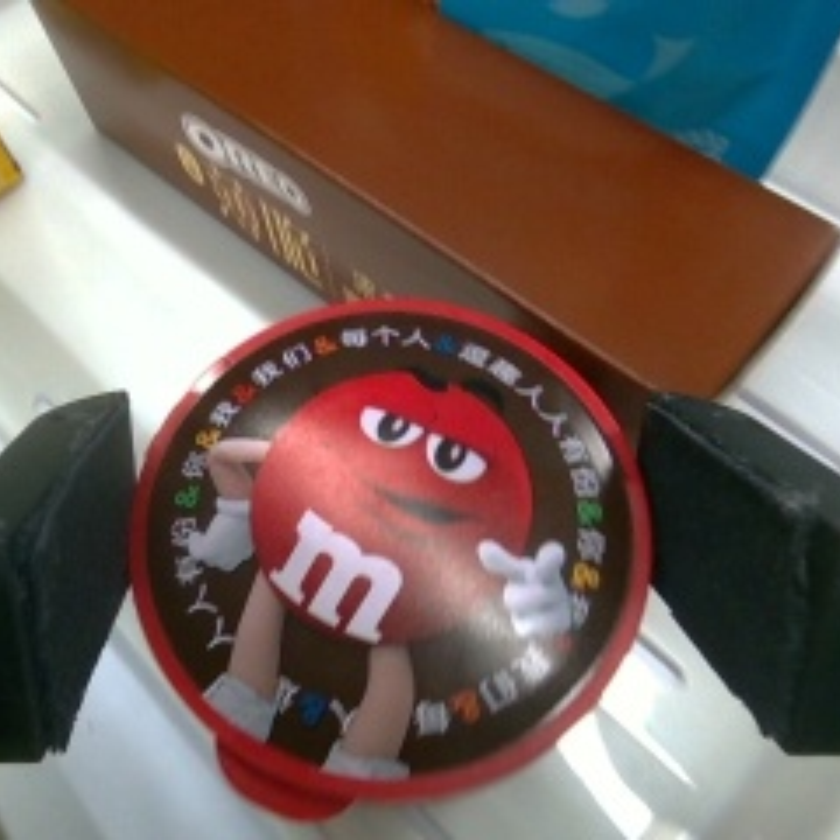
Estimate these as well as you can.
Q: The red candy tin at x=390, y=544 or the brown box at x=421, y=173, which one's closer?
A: the red candy tin
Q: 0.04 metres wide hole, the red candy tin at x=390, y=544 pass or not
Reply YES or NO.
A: NO
